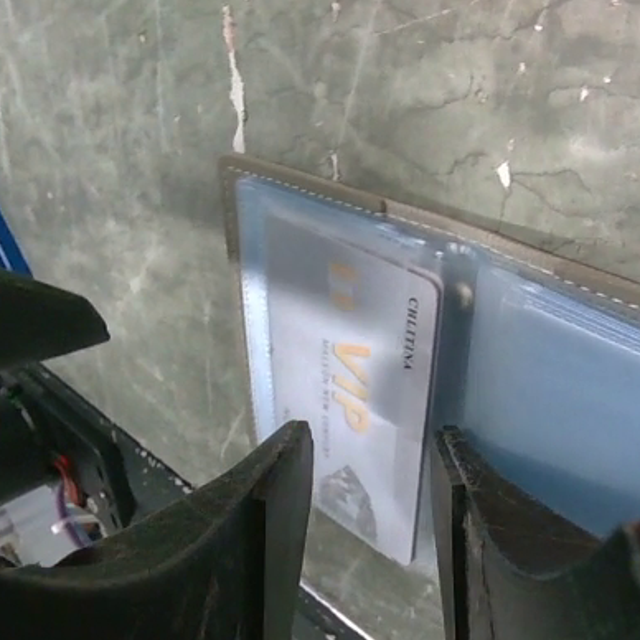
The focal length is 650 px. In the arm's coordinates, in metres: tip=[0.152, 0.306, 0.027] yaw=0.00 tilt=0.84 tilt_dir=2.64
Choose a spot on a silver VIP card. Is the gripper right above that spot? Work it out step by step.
Silver VIP card: pixel (348, 355)
Where the gripper would land: (401, 421)
Error right in the image ≈ -0.017 m
Error up in the image ≈ 0.012 m
Image right, in the arm's axes = (cos(yaw), sin(yaw)) = (cos(0.00), sin(0.00)) = (1.000, 0.000)
Image up, in the arm's axes = (-sin(yaw), cos(yaw)) = (0.000, 1.000)
Move = error right × image right + error up × image up = -0.017 × (1.000, 0.000) + 0.012 × (0.000, 1.000) = (-0.017, 0.012) m
Target = tip + move = (0.152, 0.306) + (-0.017, 0.012) = (0.135, 0.318) m
Length of the move = √((-0.017)² + 0.012²) = 0.021 m
Lined up (within 0.02 m)? 0.021 ≥ 0.02, so no
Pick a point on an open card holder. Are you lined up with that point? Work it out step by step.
Open card holder: pixel (632, 421)
Where the gripper would land: (401, 421)
Error right in the image ≈ 0.052 m
Error up in the image ≈ 0.024 m
Image right, in the arm's axes = (cos(yaw), sin(yaw)) = (cos(0.00), sin(0.00)) = (1.000, 0.000)
Image up, in the arm's axes = (-sin(yaw), cos(yaw)) = (0.000, 1.000)
Move = error right × image right + error up × image up = 0.052 × (1.000, 0.000) + 0.024 × (0.000, 1.000) = (0.052, 0.024) m
Target = tip + move = (0.152, 0.306) + (0.052, 0.024) = (0.204, 0.330) m
Length of the move = √(0.052² + 0.024²) = 0.057 m
Lined up (within 0.02 m)? 0.057 ≥ 0.02, so no
